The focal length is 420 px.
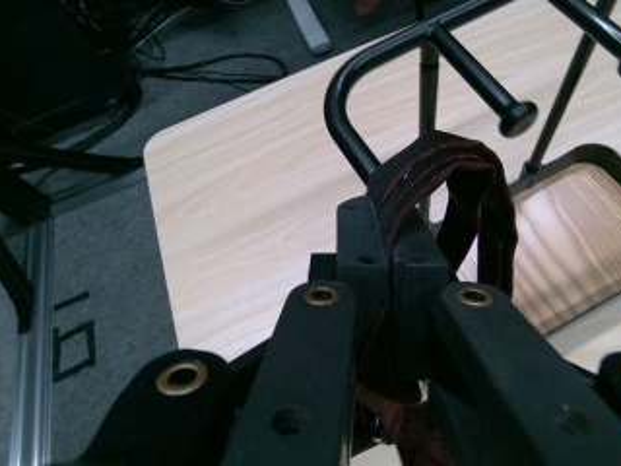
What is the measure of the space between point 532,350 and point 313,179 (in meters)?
0.31

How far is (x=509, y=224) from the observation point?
0.11 m

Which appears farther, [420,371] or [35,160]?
[35,160]

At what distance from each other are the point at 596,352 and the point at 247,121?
347mm

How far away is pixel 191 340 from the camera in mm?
323

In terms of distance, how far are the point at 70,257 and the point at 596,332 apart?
1.27m

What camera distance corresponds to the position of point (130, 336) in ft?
3.43

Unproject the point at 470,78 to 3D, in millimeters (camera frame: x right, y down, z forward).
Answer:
(51, -49, 131)

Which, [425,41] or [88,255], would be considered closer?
[425,41]

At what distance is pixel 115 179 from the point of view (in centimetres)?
131.5

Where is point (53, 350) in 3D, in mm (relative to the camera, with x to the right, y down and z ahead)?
(-628, 289, 1085)

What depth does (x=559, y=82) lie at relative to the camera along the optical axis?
35.0cm

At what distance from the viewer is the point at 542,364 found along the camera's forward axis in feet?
0.19

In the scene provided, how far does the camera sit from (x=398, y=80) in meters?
0.40

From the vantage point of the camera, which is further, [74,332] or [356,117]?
[74,332]

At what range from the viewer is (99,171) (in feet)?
4.20

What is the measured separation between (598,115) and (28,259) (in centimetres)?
138.9
